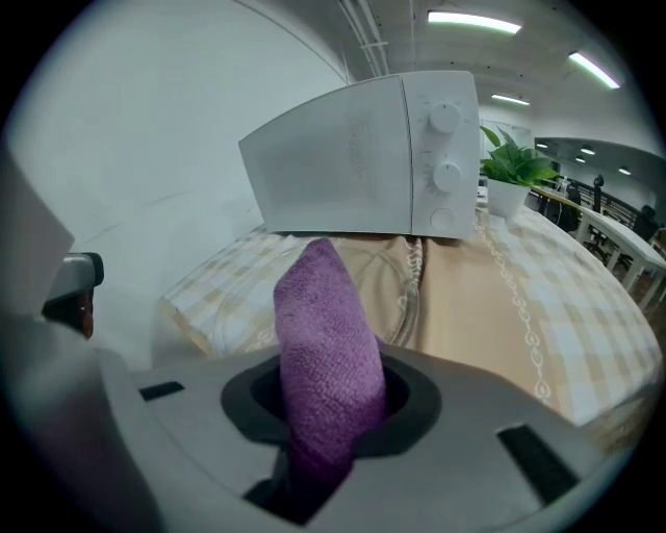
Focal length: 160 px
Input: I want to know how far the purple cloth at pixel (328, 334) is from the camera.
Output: The camera is separated from the purple cloth at pixel (328, 334) by 6.8 centimetres.
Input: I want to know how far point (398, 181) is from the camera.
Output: The camera is separated from point (398, 181) by 20.9 centimetres.
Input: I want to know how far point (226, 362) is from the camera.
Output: The camera is separated from point (226, 362) by 6.1 centimetres.
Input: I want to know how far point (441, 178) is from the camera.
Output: The camera is separated from point (441, 178) by 17.0 centimetres.
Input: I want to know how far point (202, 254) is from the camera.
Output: The camera is separated from point (202, 254) by 45.3 centimetres.
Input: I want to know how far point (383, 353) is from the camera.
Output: The camera is separated from point (383, 353) by 7.4 centimetres.
